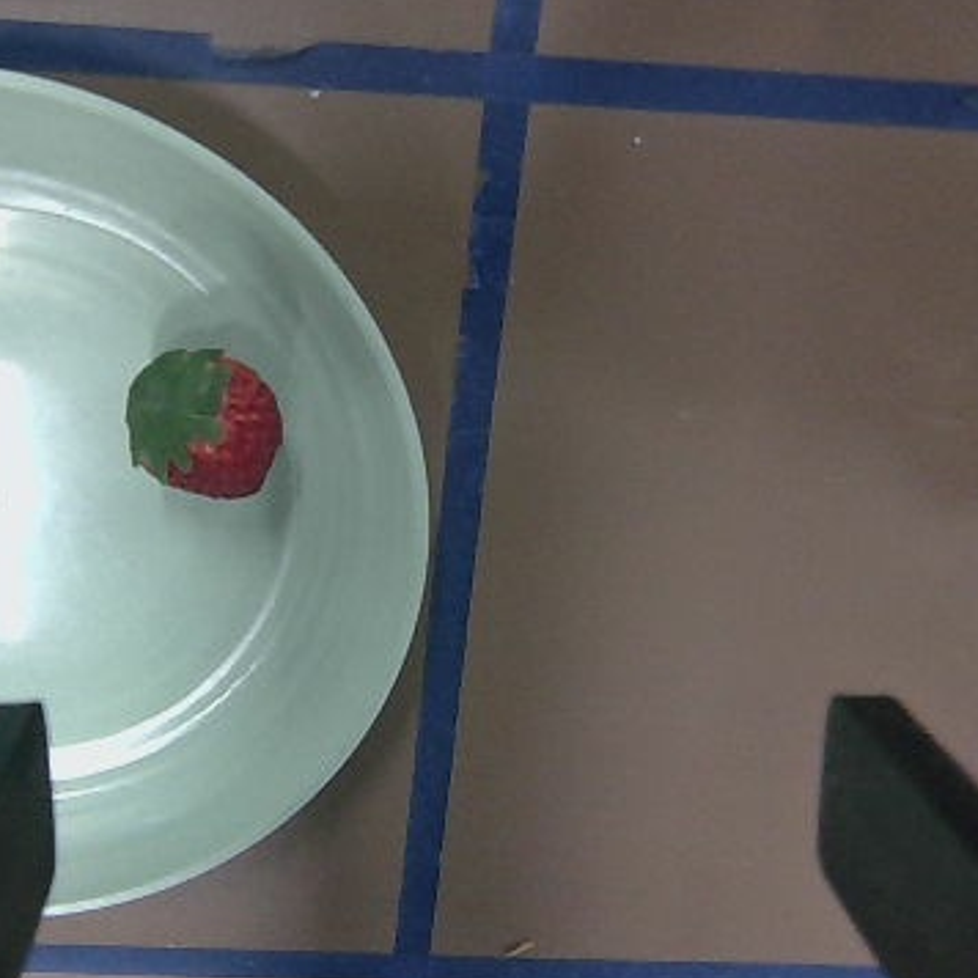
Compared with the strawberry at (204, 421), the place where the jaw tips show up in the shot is lower.
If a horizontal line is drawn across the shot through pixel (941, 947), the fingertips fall above it.
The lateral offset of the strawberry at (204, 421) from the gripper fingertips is 4 cm left.
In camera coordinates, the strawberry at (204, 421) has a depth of 26 cm.
